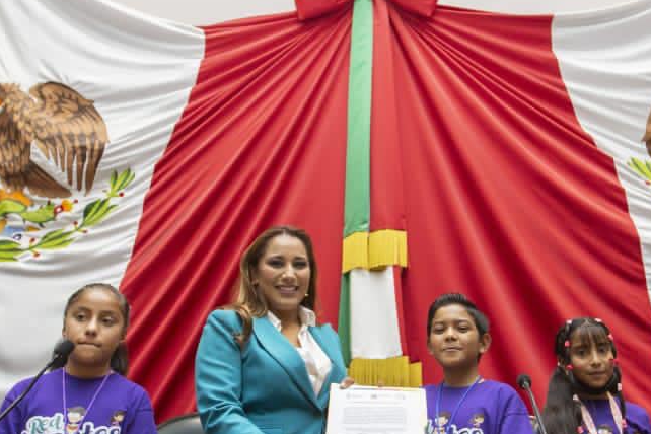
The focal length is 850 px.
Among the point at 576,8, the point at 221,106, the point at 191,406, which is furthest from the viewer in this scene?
the point at 576,8

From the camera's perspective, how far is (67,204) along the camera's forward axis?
9.85 ft

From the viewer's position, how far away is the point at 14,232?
2956mm

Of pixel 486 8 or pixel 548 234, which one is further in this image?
pixel 486 8

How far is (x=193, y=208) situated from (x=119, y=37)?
863 millimetres

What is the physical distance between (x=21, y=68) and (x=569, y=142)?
1.99 metres

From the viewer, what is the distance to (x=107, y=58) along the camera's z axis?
3.25 metres

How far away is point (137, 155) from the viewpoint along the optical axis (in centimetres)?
306

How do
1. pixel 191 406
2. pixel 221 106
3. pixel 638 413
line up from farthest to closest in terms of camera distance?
pixel 221 106
pixel 191 406
pixel 638 413

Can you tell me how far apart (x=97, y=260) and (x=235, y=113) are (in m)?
0.71

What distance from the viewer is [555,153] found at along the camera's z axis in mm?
2947

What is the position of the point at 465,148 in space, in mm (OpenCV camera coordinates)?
(487, -236, 2925)

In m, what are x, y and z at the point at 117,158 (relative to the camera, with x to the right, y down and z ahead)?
(-0.73, -0.21, 3.05)

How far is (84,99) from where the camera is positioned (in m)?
3.15

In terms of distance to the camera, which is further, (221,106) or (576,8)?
(576,8)

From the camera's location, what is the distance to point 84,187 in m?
3.02

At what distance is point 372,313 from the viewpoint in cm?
256

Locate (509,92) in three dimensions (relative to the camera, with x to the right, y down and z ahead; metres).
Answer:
(0.67, -0.45, 3.07)

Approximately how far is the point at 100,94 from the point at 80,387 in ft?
4.69

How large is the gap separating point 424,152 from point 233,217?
27.4 inches

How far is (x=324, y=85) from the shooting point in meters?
3.12

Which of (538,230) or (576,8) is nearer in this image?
(538,230)

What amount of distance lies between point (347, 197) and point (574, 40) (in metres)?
1.12
